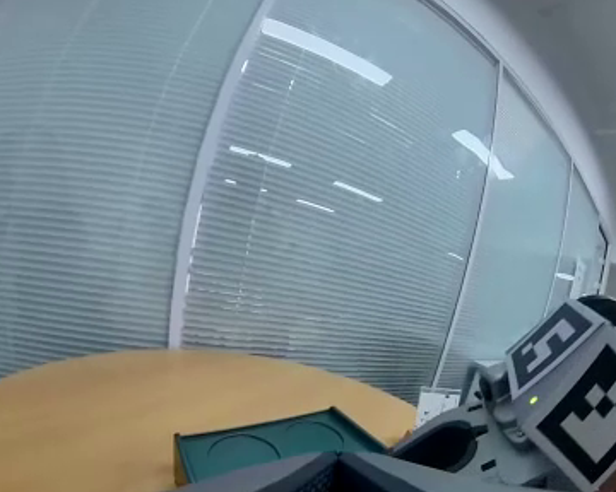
Q1. How far back from the lens is the spot at (329, 414) in inches? Number only.
A1. 13.7

Q2. Do you have the box in sight? Answer yes or no.
A2. Yes.

